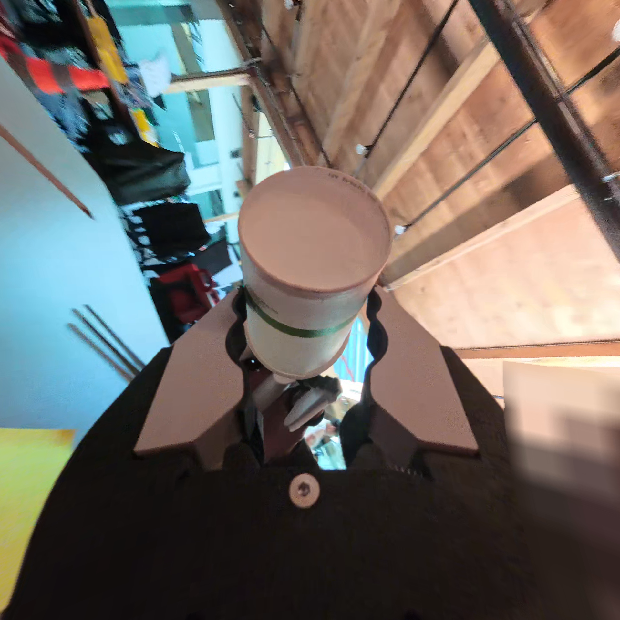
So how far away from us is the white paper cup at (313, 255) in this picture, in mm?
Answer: Looks like 98 mm.
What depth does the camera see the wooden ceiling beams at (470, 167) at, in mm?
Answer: It's roughly 2559 mm from the lens.
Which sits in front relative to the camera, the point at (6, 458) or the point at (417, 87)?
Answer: That would be the point at (6, 458).
